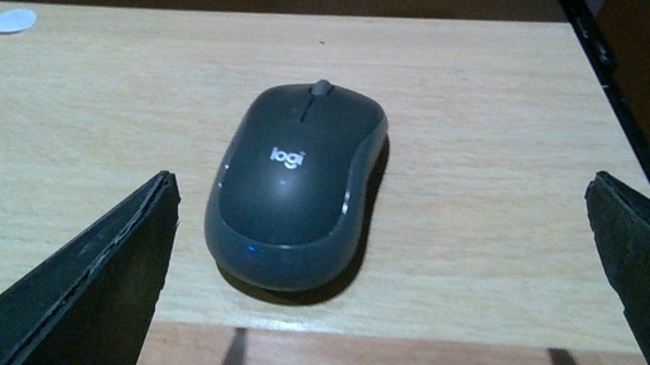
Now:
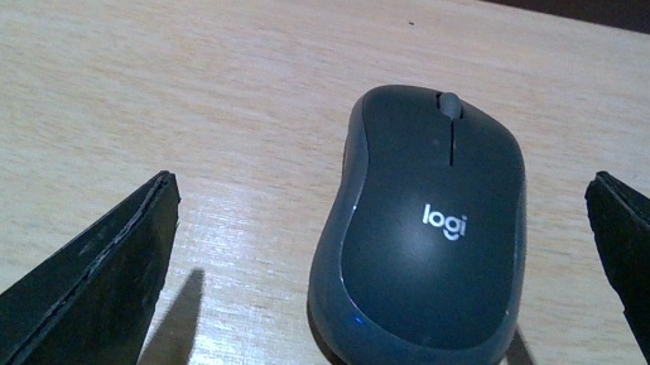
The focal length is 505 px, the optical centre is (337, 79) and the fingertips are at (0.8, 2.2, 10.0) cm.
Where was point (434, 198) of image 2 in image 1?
[281, 144]
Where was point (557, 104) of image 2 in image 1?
[442, 85]
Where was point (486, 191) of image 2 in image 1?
[324, 135]
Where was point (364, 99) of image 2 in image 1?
[259, 95]
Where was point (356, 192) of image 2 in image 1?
[231, 153]
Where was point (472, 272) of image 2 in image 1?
[308, 188]
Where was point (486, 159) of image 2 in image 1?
[333, 116]
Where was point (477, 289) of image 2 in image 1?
[312, 201]
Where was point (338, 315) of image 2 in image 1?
[217, 234]
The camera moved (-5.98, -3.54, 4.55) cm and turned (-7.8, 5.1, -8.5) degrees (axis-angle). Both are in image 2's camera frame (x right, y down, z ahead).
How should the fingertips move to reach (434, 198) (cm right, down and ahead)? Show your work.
In image 1: (281, 144)
Lens distortion: small
Without the rotation = (281, 144) rotated by (7.8, -5.1, 8.5) degrees = (232, 63)
Parallax in x = 232 - 434 = -202 px
Pixels from centre = 232 - 337 = -105 px
Depth = (focal length * move right - pixels from centre * move ahead) / parallax = (505 * (-5.98) - (-105) * 4.55) / (-202) = (-3019.9 - (-477.75)) / (-202) = -2542.15 / (-202) = 12.6 cm
Right of the camera = (x - centre x) * depth / focal length = (434 - 337) * 12.6 / 505 = 2.4 cm
Down from the camera = (y - centre y) * depth / focal length = (198 - 79) * 12.6 / 505 = 3.0 cm
Offset = (right, down, depth) - fingertips = (2.4, 3.0, 12.6) - (0.8, 2.2, 10.0) = (1.6, 0.8, 2.6) cm
Is that point where the fingertips would close? no
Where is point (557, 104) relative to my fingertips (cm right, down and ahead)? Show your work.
In image 1: (442, 85)
Lens distortion: small
Without the rotation = (442, 85) rotated by (7.8, -5.1, 8.5) degrees = (399, 29)
Parallax in x = 399 - 557 = -158 px
Pixels from centre = 399 - 337 = 62 px
Depth = (focal length * move right - pixels from centre * move ahead) / parallax = (505 * (-5.98) - 62 * 4.55) / (-158) = (-3019.9 - 282.1) / (-158) = -3302 / (-158) = 20.9 cm
Right of the camera = (x - centre x) * depth / focal length = (557 - 337) * 20.9 / 505 = 9.1 cm
Down from the camera = (y - centre y) * depth / focal length = (104 - 79) * 20.9 / 505 = 1.0 cm
Offset = (right, down, depth) - fingertips = (9.1, 1.0, 20.9) - (0.8, 2.2, 10.0) = (8.3, -1.2, 10.9) cm
Is that point where the fingertips would close? no
